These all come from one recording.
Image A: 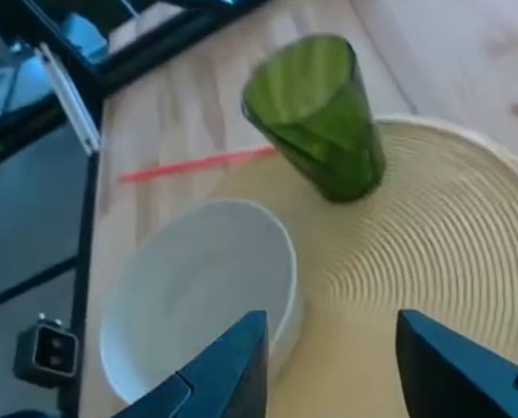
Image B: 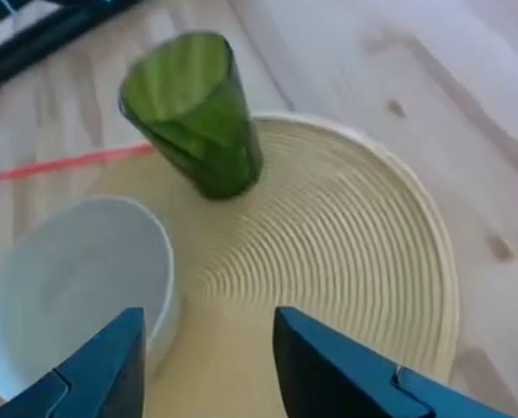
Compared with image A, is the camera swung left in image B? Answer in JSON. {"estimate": "no"}
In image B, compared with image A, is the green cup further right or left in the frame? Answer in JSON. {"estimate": "left"}
